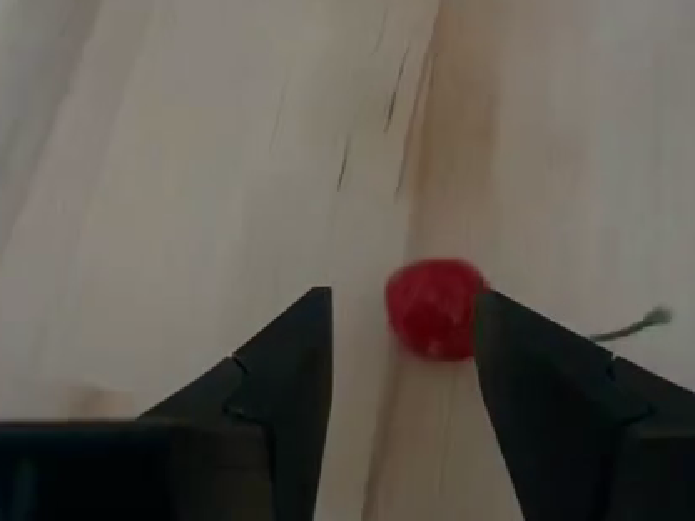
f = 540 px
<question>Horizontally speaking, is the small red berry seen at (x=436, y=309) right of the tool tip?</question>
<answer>yes</answer>
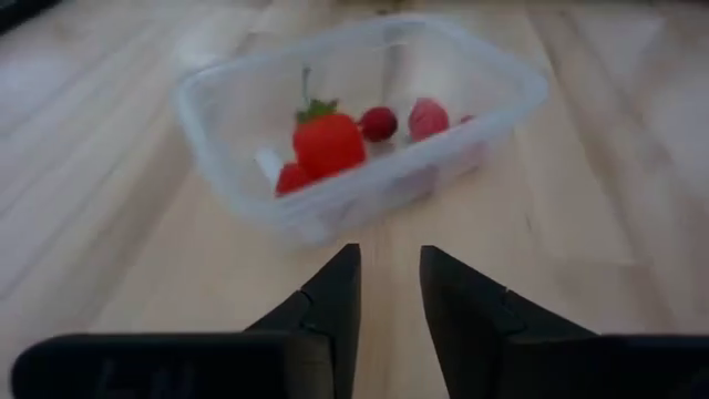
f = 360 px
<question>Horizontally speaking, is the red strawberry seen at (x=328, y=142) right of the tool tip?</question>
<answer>no</answer>
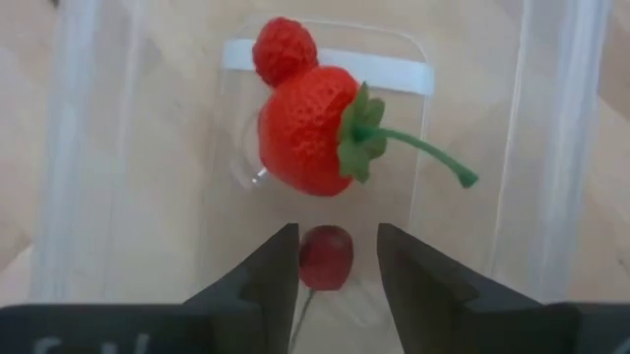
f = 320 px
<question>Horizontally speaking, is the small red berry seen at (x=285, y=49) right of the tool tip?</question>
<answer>no</answer>
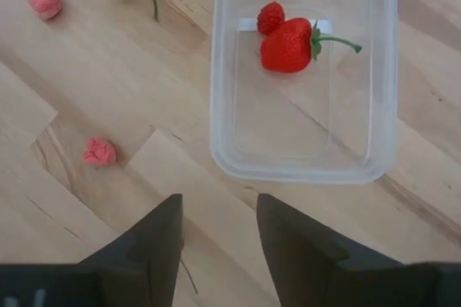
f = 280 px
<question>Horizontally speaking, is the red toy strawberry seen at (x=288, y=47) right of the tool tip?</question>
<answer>yes</answer>
